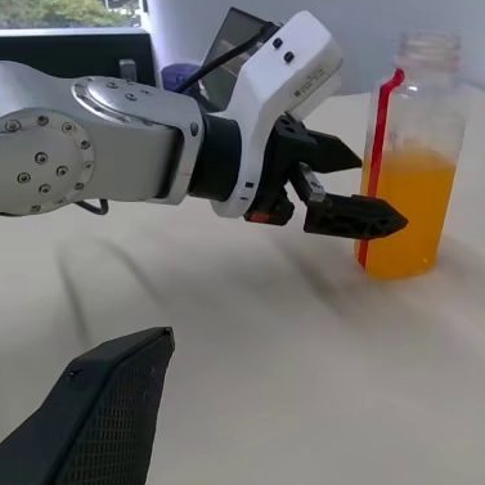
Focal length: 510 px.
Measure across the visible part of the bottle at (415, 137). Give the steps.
Physical size: about 15.9 cm
Opposite edges: (398, 276), (428, 32)
Apparent size = sqrt((428 - 398)^2 + (276 - 32)^2) = 246 px
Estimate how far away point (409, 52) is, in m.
0.281
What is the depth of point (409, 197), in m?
0.332
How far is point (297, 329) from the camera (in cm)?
32.3
